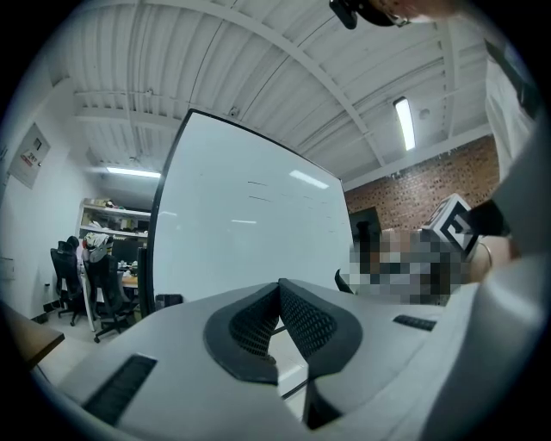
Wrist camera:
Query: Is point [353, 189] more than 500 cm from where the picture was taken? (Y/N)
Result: N
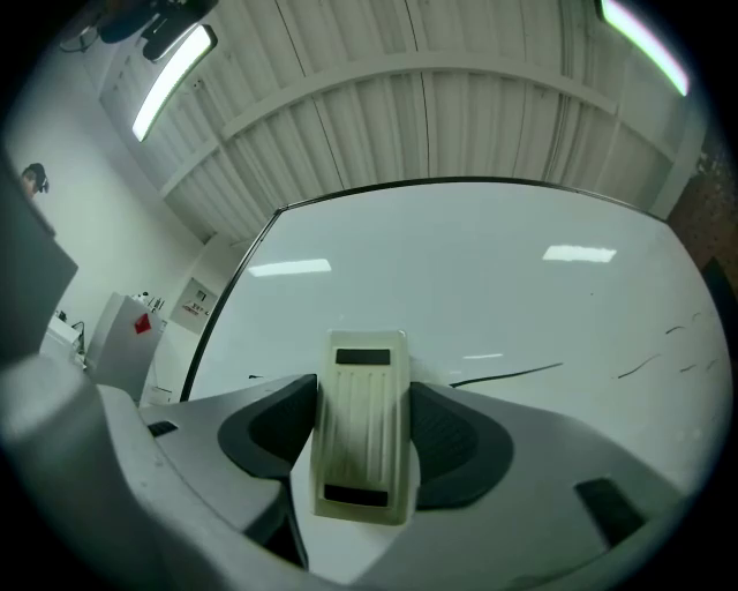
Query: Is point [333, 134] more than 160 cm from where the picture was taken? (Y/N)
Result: N
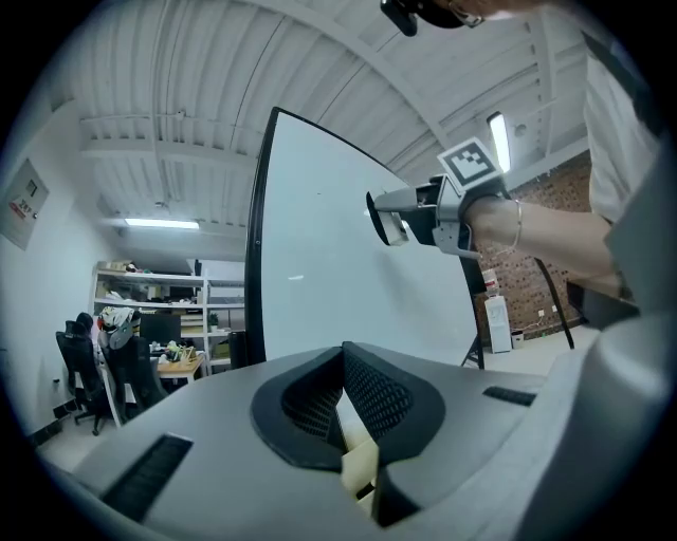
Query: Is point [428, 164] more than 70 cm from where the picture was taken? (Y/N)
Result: Y
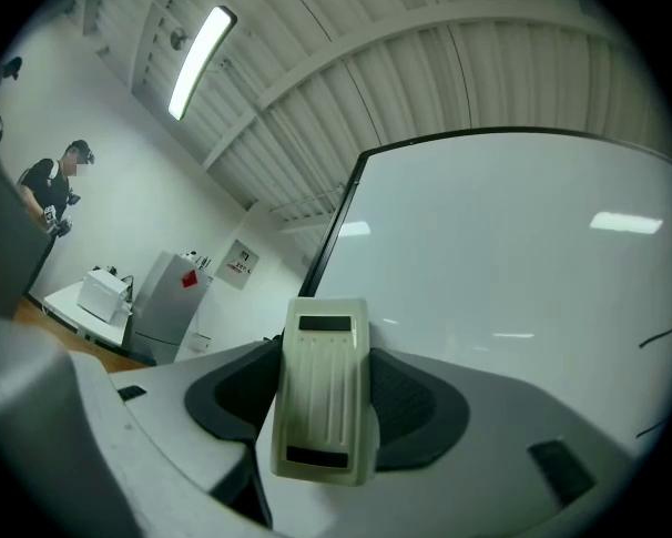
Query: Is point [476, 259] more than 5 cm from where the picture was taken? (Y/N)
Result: Y
